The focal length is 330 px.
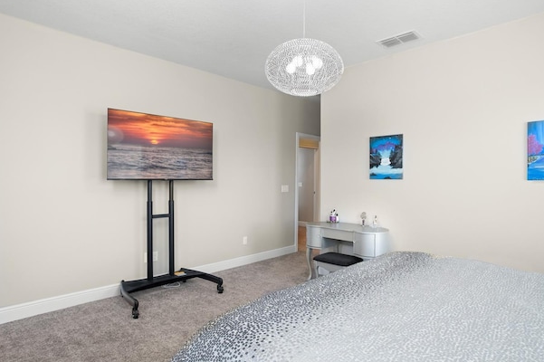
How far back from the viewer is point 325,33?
3.26 metres

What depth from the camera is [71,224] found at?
3.34m

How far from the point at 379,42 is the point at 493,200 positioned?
6.44ft

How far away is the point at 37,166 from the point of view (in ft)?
10.3

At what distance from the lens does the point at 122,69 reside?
3693 millimetres

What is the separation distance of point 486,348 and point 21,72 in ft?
12.9

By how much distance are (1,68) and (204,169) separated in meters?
2.09

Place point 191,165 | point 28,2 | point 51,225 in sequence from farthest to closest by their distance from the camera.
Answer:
point 191,165, point 51,225, point 28,2

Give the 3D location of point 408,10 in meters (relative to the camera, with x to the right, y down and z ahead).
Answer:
(1.18, -1.47, 2.80)

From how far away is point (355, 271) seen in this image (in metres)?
1.96

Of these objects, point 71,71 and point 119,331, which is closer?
point 119,331

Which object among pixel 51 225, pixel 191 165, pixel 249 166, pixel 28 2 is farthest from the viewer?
pixel 249 166

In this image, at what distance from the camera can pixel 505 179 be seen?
305cm

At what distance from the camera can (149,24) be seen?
10.1ft

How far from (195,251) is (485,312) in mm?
3565

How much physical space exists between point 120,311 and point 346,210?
9.20ft

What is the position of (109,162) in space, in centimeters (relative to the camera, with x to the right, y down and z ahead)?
(-162, -19, 327)

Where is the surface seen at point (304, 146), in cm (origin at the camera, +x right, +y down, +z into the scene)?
(76, -81, 755)

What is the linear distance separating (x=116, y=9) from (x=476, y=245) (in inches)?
158

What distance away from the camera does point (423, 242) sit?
11.8ft

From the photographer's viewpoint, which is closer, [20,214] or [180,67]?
[20,214]

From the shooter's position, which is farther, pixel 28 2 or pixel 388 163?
pixel 388 163

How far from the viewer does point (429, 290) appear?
64.4 inches
